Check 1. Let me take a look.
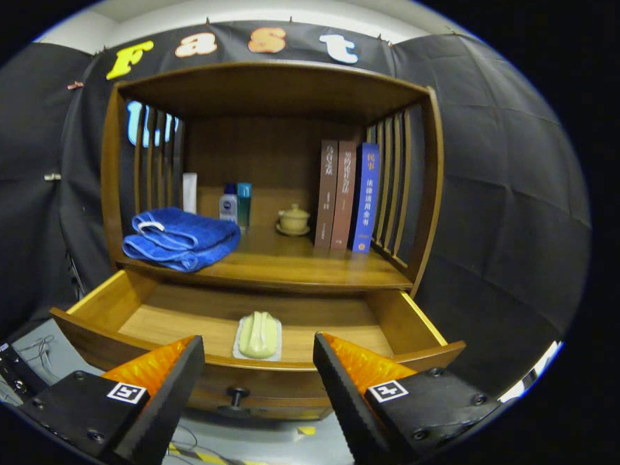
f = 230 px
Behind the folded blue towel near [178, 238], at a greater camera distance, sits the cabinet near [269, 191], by 301 mm.
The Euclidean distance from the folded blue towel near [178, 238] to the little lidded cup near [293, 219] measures 297 mm.
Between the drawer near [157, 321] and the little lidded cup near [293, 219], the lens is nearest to the drawer.
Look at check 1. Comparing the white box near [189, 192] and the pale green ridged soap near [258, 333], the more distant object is the white box.
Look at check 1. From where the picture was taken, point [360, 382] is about 80 mm away.
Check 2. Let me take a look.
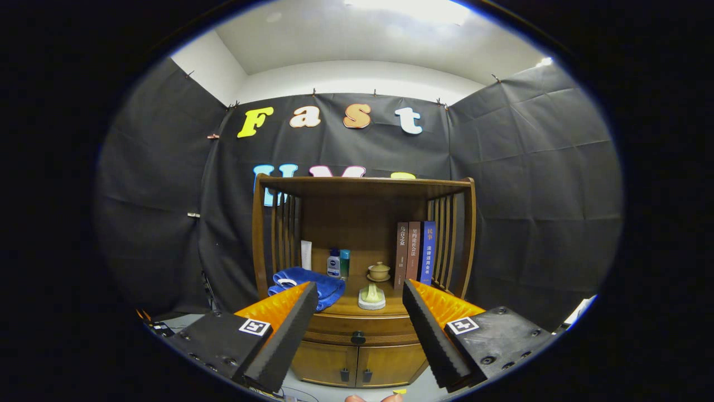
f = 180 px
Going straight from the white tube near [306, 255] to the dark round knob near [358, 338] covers 410 mm.
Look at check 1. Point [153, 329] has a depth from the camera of 291 mm.
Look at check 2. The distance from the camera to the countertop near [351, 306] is 445 mm.
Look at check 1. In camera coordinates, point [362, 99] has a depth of 402 mm.
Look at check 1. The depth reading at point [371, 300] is 457 mm.
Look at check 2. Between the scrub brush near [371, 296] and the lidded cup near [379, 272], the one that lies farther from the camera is the lidded cup.
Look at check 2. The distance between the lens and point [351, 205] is 770 mm.
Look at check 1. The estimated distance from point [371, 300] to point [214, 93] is 596 mm.
